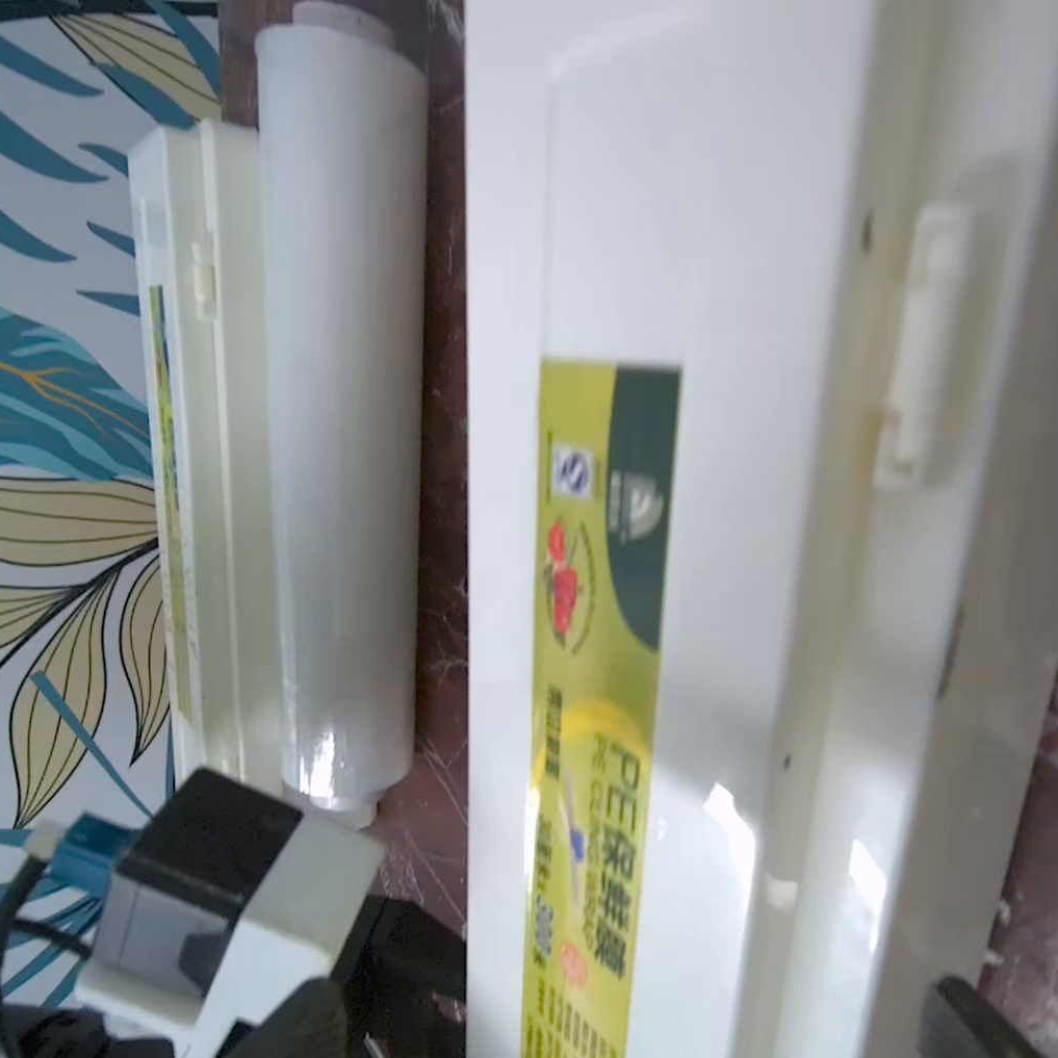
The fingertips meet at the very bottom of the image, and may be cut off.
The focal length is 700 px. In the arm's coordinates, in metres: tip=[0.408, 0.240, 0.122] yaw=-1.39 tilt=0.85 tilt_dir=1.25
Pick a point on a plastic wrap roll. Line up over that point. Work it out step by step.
Plastic wrap roll: at (342, 97)
Where the gripper would land: (706, 965)
Error right in the image ~ -0.219 m
Error up in the image ~ 0.217 m
Image right, in the arm's axes = (cos(yaw), sin(yaw)) = (cos(-1.39), sin(-1.39)) = (0.180, -0.984)
Image up, in the arm's axes = (-sin(yaw), cos(yaw)) = (0.984, 0.180)
Move = error right * image right + error up * image up = -0.219 * (0.180, -0.984) + 0.217 * (0.984, 0.180) = (0.174, 0.255) m
Target = tip + move = (0.408, 0.240) + (0.174, 0.255) = (0.582, 0.495) m
Length of the move = sqrt(0.174**2 + 0.255**2) = 0.309 m
Lined up before the move (within 0.02 m)? 0.309 >= 0.02, so no
